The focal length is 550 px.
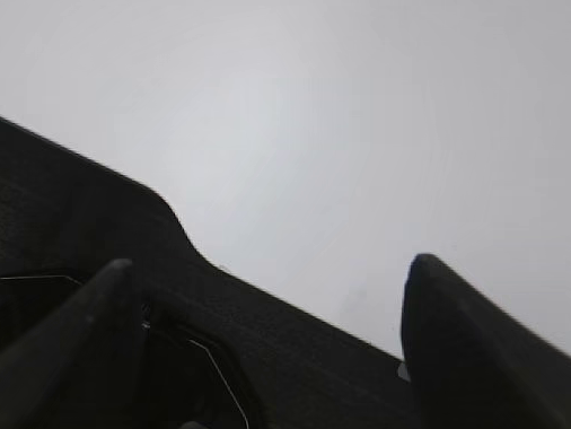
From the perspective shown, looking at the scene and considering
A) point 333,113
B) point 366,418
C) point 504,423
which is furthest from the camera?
point 366,418

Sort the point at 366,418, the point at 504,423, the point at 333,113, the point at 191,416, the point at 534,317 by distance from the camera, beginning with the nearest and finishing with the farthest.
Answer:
the point at 504,423 < the point at 534,317 < the point at 333,113 < the point at 191,416 < the point at 366,418

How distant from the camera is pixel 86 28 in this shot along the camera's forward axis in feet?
1.126

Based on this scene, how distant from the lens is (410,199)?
31.5 cm

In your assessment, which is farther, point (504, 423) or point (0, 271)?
point (0, 271)

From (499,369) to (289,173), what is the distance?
0.812 ft

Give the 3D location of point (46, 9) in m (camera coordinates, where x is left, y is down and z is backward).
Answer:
(0.152, -0.130, -0.346)

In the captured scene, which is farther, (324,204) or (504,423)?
(324,204)

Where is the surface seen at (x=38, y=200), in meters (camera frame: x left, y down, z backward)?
(0.449, -0.026, -1.008)

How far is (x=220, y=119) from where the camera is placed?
32.9 cm

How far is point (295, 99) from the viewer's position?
331 millimetres

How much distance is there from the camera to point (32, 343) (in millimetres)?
86

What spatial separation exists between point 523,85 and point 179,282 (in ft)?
2.479

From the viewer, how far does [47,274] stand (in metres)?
0.855

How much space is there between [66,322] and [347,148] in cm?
24.9

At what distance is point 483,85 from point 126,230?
785 mm

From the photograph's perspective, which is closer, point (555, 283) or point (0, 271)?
point (555, 283)

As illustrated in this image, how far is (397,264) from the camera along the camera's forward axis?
307 millimetres

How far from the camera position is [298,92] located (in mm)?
332

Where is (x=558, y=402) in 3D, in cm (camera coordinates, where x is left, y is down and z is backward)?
(-3.3, 2.3, -7.0)

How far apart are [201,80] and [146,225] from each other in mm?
700

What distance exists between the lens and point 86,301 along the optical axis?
9.7 centimetres

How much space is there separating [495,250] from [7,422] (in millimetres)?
283
